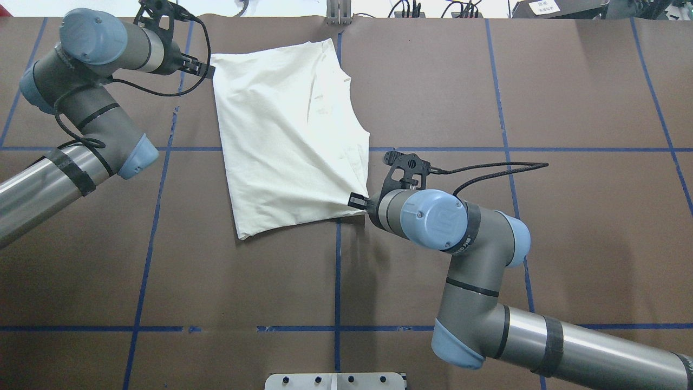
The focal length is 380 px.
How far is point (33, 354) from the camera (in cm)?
73.2
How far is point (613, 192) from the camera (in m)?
0.863
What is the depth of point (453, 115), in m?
0.936
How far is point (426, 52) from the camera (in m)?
1.002
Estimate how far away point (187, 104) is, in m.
0.935
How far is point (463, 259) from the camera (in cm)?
53.6
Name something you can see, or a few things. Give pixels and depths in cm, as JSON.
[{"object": "aluminium frame post", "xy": [338, 12], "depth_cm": 99.0}]
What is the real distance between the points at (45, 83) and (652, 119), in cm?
126.5
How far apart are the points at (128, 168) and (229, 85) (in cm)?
39.0
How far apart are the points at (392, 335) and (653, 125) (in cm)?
82.2
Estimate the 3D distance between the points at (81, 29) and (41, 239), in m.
0.520
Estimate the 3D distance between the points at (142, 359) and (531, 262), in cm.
81.1
